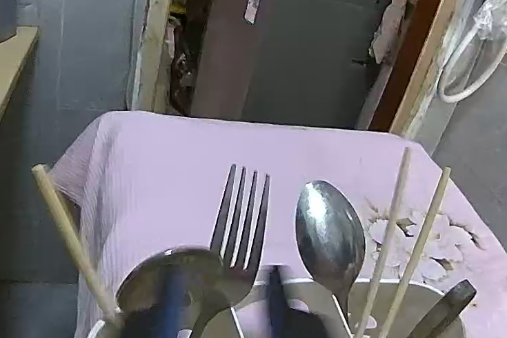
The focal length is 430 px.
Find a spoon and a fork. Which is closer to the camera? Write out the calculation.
Spoon: pixel (330, 238), depth ≈ 20.3 cm
Fork: pixel (227, 291), depth ≈ 17.5 cm
Comparison: 17.5 < 20.3
Answer: fork
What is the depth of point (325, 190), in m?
0.215
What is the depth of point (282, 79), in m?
1.345
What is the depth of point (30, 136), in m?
0.847
